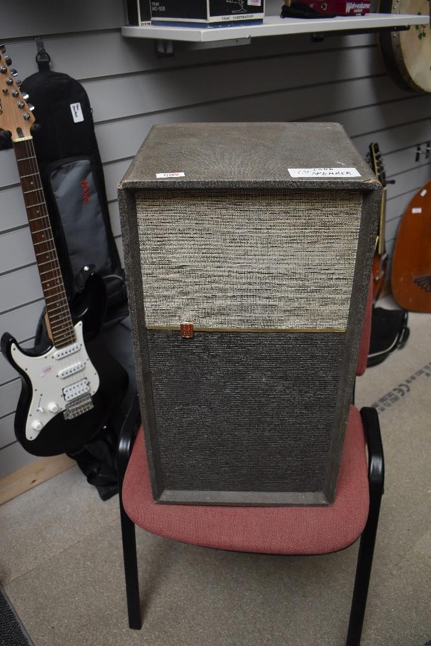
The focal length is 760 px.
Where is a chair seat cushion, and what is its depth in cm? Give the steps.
Position in the image: (258, 519)
Endpoints: (128, 515), (367, 505)
Size in the image = √((367 − 128)² + (515 − 505)²) = 239 px
Actual size ≈ 44.2 cm
Distance from the camera = focal length × actual size ÷ size in the image = 760 × 44.2 ÷ 239 = 140.6 cm
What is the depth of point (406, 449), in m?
2.138
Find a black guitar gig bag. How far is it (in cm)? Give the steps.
Position in the image: (83, 234)
Endpoints: (44, 50), (115, 489)
Size in the image = √((115 − 44)² + (489 − 50)²) = 445 px
Actual size ≈ 105.9 cm
Distance from the camera = focal length × actual size ÷ size in the image = 760 × 105.9 ÷ 445 = 180.9 cm
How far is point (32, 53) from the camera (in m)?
1.693
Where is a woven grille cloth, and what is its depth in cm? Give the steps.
Position in the image: (249, 258)
Endpoints: (142, 256), (353, 258)
Size in the image = √((353 − 142)² + (258 − 256)²) = 211 px
Actual size ≈ 32.8 cm
Distance from the camera = focal length × actual size ÷ size in the image = 760 × 32.8 ÷ 211 = 118.1 cm
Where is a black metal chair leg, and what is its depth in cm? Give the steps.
Position in the image: (125, 518)
Endpoints: (134, 398), (134, 628)
Size in the image = 628 − 398 = 230 px
Actual size ≈ 46.6 cm
Distance from the camera = focal length × actual size ÷ size in the image = 760 × 46.6 ÷ 230 = 154.0 cm
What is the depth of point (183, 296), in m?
1.207
